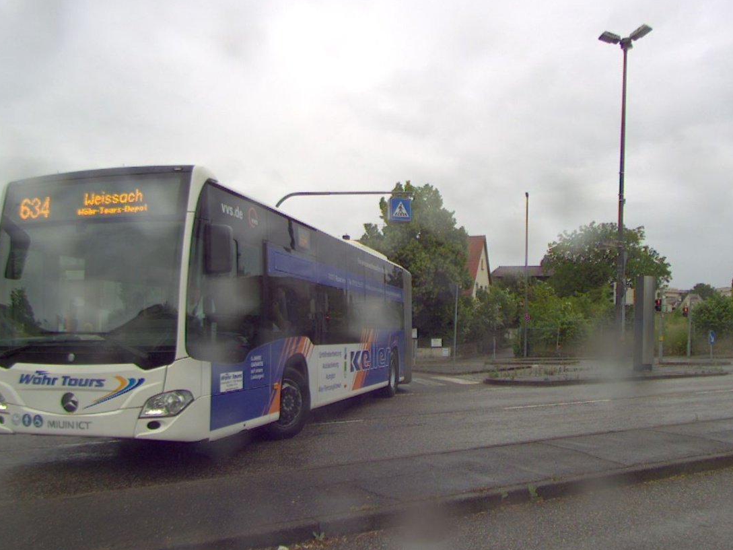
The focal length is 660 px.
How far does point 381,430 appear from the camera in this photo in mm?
8583

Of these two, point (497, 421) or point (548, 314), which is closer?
point (497, 421)

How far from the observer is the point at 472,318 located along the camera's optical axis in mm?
49030

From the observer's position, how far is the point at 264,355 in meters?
7.42

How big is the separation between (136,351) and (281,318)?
6.24ft

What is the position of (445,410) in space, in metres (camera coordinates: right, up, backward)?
(1.28, -2.15, -10.83)

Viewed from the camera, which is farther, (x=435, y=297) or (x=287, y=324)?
(x=435, y=297)

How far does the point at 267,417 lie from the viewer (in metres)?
7.37

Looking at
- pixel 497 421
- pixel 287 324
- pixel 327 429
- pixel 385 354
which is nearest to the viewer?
pixel 287 324

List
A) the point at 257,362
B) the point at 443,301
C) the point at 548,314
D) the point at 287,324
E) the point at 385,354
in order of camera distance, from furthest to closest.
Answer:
the point at 548,314, the point at 443,301, the point at 385,354, the point at 287,324, the point at 257,362

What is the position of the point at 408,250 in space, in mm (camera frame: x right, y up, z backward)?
(2595, 1475, -42180)

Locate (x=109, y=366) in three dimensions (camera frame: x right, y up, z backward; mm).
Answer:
(-2538, -861, -6421)

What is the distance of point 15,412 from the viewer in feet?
22.0

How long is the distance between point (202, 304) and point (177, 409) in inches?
39.7

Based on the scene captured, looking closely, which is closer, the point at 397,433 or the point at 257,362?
the point at 257,362

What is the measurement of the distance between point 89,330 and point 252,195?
7.04 ft

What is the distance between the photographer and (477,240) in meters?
65.2

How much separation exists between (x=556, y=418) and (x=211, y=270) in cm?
597

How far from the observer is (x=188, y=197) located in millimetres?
6582

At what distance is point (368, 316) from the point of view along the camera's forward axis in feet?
47.0

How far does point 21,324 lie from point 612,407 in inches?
359

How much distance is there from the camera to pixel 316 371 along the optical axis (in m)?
9.18

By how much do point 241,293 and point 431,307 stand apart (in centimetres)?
3823
